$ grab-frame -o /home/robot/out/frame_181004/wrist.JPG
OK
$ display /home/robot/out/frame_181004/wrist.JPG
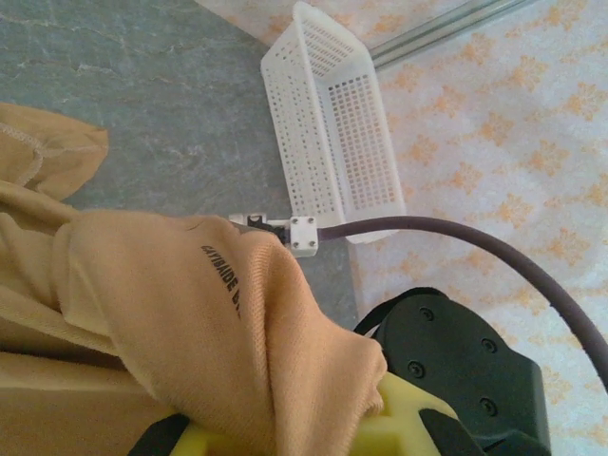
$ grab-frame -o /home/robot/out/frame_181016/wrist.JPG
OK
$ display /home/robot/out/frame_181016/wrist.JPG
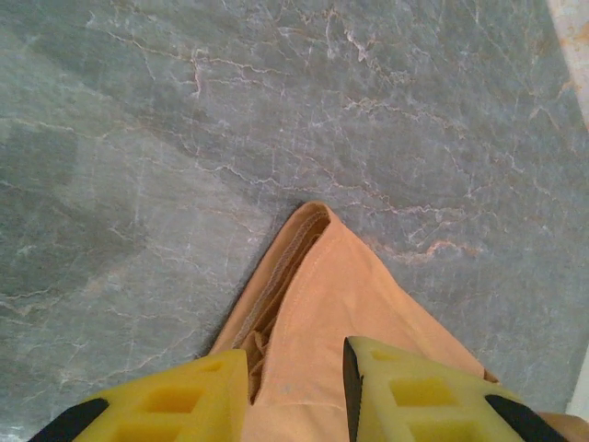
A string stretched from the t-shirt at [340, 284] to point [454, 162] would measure 6 inches.
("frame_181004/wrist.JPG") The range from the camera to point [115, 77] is 15 inches.
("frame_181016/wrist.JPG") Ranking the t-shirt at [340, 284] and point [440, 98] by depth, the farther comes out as point [440, 98].
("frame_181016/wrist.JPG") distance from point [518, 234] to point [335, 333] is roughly 11 inches
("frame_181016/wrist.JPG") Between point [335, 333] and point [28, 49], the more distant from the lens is point [335, 333].
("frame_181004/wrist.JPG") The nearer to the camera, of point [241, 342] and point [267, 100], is point [241, 342].
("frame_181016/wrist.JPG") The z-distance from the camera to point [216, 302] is 8 inches.
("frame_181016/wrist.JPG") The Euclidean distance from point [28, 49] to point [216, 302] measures 5 inches.
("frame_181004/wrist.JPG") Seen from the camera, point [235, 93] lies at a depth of 21 inches.
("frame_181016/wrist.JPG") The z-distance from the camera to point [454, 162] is 12 inches.
